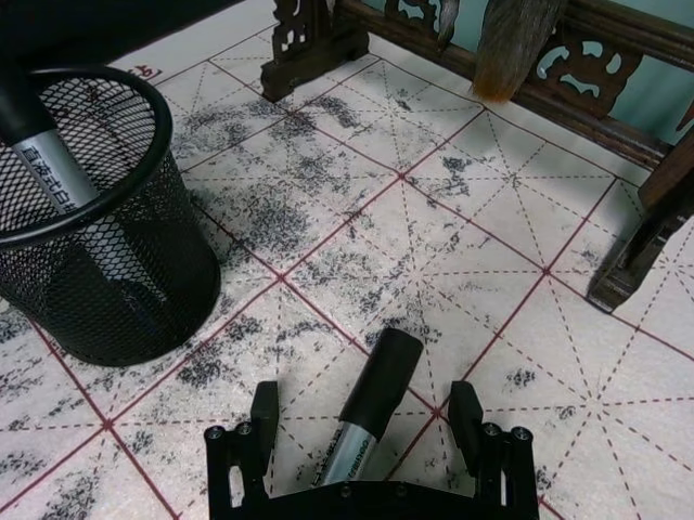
Give the pixel coordinates of a marker. Return JSON.
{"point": [380, 379]}
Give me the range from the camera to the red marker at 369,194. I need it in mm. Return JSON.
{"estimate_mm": null}
